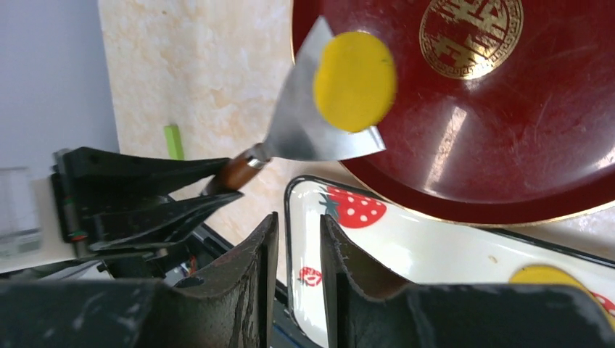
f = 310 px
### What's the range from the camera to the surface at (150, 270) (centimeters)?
Approximately 53.3cm.

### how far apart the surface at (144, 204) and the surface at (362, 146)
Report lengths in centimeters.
It's about 19.0cm.

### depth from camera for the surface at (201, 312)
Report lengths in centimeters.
It's about 4.5cm away.

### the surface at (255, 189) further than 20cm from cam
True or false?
true

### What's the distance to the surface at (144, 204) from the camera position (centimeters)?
It's roughly 26.3cm from the lens.

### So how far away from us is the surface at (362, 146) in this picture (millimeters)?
About 193mm.

